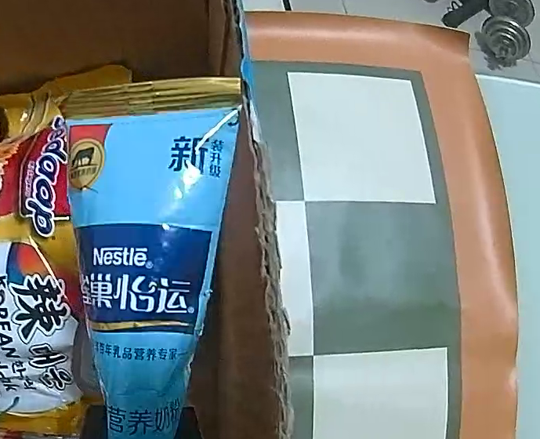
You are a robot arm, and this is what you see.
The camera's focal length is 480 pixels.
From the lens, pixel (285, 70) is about 0.255 m away.
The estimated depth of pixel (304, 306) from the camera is 0.226 m.
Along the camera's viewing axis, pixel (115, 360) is 0.086 m out.
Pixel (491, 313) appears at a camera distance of 0.242 m.
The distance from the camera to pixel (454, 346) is 0.235 m.
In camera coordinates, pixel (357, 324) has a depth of 0.229 m.
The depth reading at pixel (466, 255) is 0.247 m.
